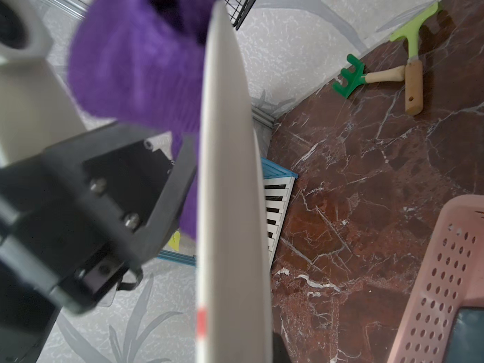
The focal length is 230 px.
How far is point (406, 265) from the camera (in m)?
0.324
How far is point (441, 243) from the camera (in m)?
0.233
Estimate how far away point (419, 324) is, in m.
0.241
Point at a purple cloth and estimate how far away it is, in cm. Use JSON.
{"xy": [136, 60], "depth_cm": 6.1}
